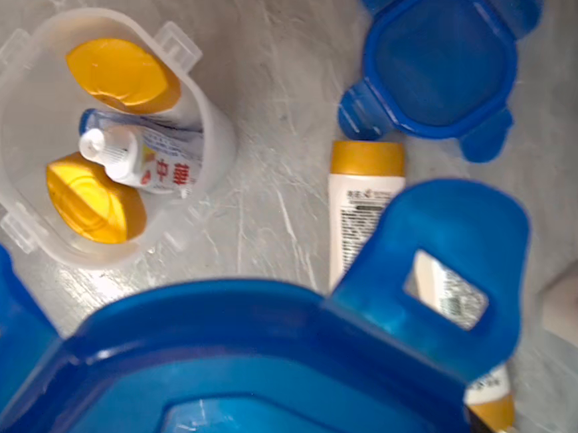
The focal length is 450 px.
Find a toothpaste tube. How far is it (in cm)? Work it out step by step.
Location: (153, 161)
Opposite edges: (130, 187), (147, 120)
Size in the image = sqrt((147 - 130)**2 + (187 - 120)**2) = 69 px
Physical size ~ 2.7 cm
Depth = focal length * physical size / size in the image = 450 * 2.7 / 69 = 17.6 cm
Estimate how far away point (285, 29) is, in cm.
27.7
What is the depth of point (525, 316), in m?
0.269
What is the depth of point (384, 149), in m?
0.254
